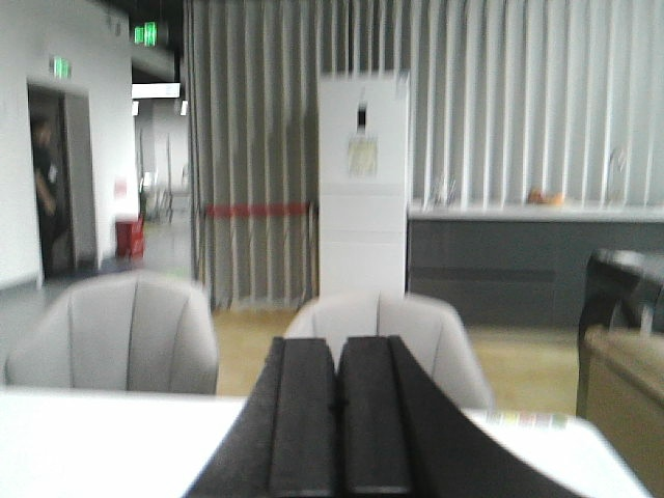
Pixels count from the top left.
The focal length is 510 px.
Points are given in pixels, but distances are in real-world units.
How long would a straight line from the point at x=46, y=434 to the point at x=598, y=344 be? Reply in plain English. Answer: Around 1.538 meters, point to point.
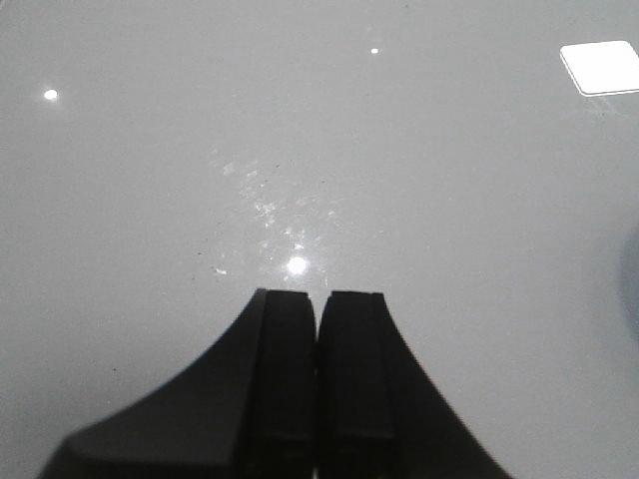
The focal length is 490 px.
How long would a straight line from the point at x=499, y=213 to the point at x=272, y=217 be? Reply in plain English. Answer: Around 0.171 meters, point to point.
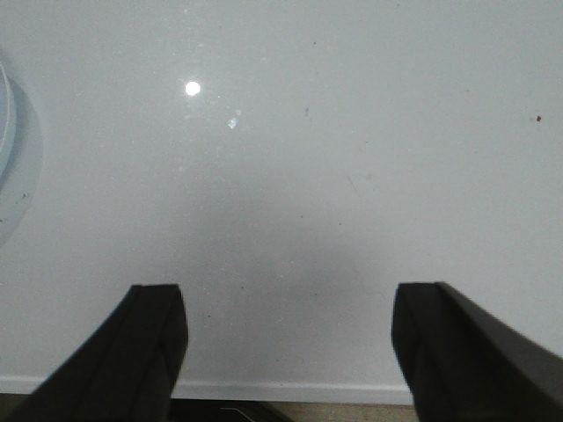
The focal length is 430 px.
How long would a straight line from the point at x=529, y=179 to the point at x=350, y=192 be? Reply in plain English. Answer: Around 0.113 meters, point to point.
